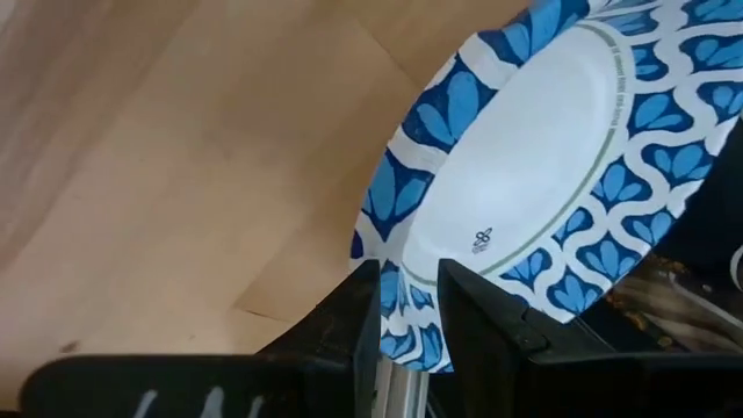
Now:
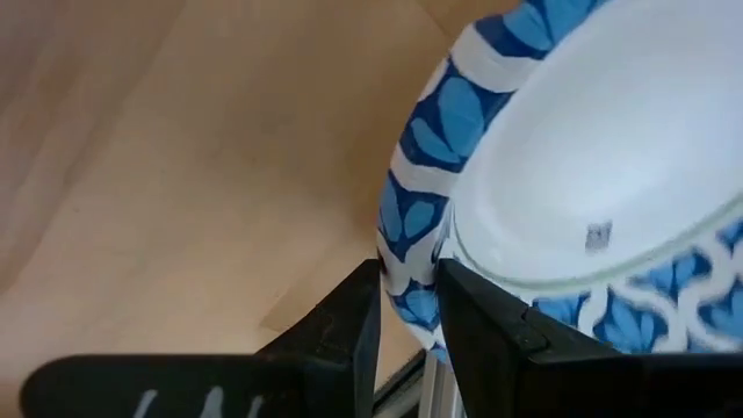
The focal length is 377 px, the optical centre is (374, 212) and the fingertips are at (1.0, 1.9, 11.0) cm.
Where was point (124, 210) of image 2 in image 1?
[116, 201]
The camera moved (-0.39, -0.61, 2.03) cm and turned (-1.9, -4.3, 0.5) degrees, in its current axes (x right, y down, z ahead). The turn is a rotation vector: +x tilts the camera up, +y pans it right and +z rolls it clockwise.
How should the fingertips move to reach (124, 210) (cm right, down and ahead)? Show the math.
In image 1: (116, 201)
Lens distortion: small
Without the rotation = (116, 201) rotated by (1.9, 4.3, -0.5) degrees = (155, 191)
Disparity in x = 155 - 124 = 31 px
Pixels from centre = 155 - 374 = -219 px
Depth = (focal length * move right - pixels from centre * move ahead) / disparity = (377 * (-0.39) - (-219) * 2.03) / 31 = (-147.03 - (-444.57)) / 31 = 297.54 / 31 = 9.6 cm
Right of the camera = (x - centre x) * depth / focal length = (124 - 374) * 9.6 / 377 = -6.4 cm
Down from the camera = (y - centre y) * depth / focal length = (210 - 212) * 9.6 / 377 = -0.1 cm
From the fingertips = (right, down, depth) - fingertips = (-6.4, -0.1, 9.6) - (1.0, 1.9, 11.0) = (-7.4, -2.0, -1.4) cm
Would the fingertips close on that exact spot? no
